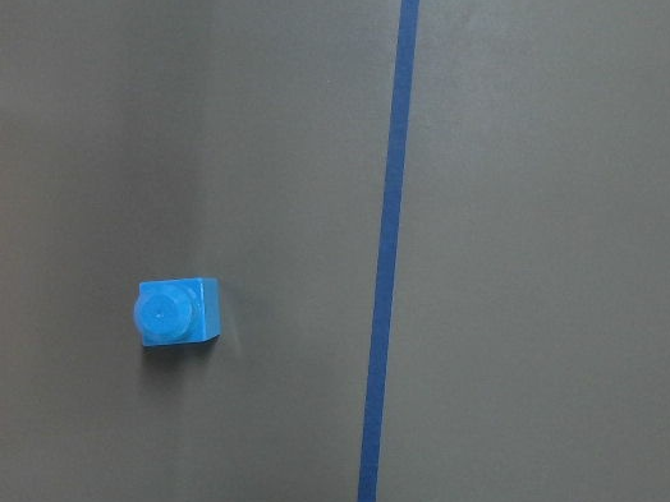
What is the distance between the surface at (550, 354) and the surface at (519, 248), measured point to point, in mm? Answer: 60
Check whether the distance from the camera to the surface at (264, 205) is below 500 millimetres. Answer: Yes
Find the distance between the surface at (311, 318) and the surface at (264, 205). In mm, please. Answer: 68
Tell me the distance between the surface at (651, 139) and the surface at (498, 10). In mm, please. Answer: 112
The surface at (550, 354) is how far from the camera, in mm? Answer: 323
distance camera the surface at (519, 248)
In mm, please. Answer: 327
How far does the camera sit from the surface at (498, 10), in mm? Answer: 335
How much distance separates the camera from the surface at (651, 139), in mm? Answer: 330
